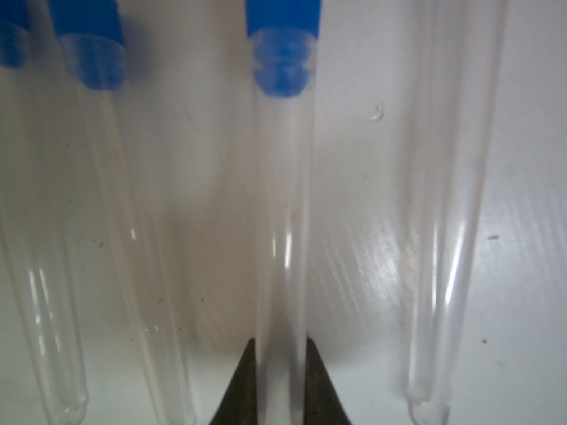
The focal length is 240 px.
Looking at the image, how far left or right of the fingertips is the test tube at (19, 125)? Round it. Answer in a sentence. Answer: That's 9 cm left.
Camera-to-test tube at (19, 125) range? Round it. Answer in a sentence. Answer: It's 8 cm away.
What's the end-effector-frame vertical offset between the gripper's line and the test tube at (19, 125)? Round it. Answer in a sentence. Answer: I'd say 8 cm up.
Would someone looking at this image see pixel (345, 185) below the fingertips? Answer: No.
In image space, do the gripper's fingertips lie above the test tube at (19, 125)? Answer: No.
